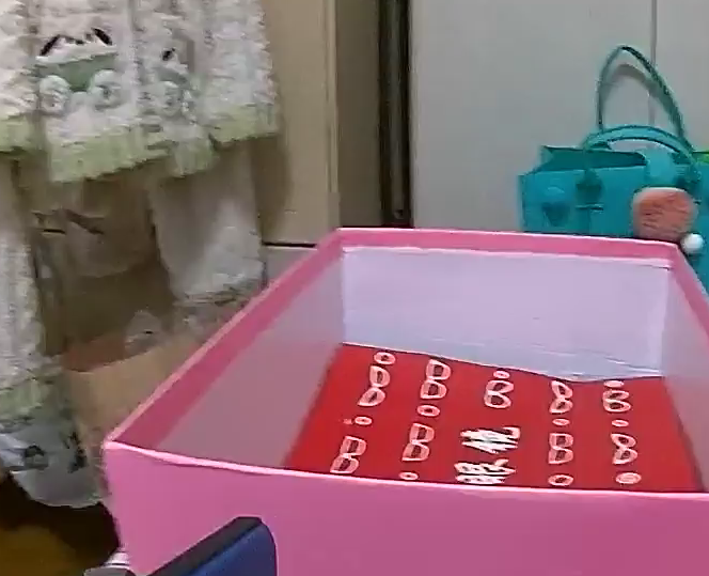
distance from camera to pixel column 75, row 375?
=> 118.4 centimeters.
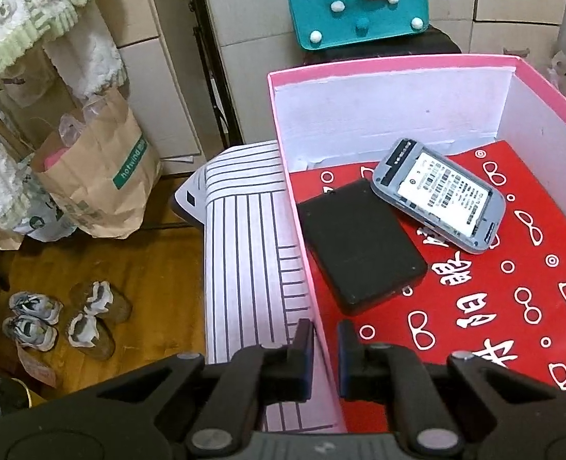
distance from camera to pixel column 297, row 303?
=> 26.4 centimeters.
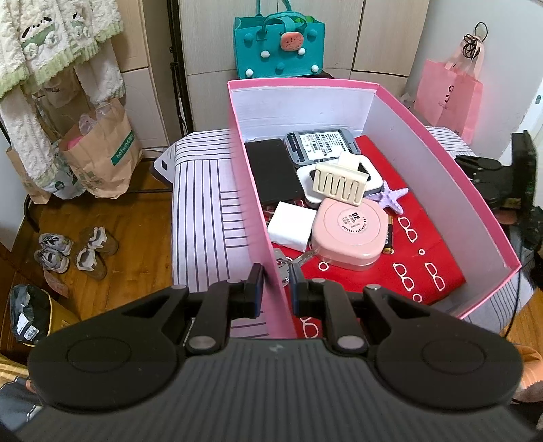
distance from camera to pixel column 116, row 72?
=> 80.2 centimeters.
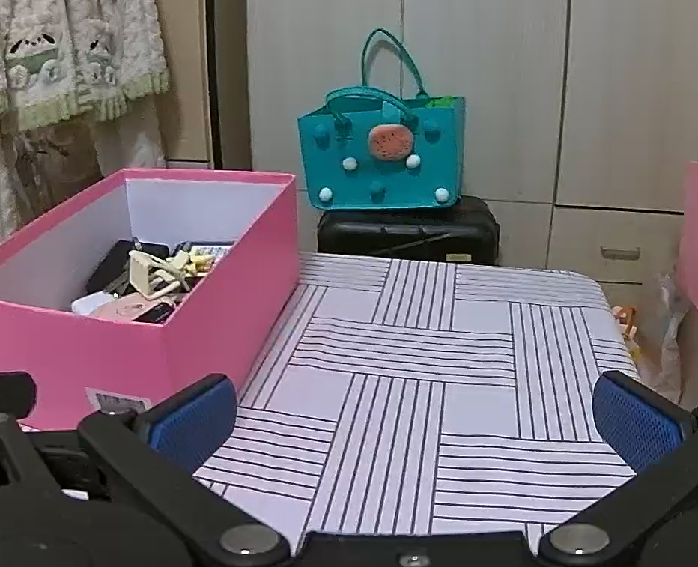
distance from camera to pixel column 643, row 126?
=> 108.5 centimeters.
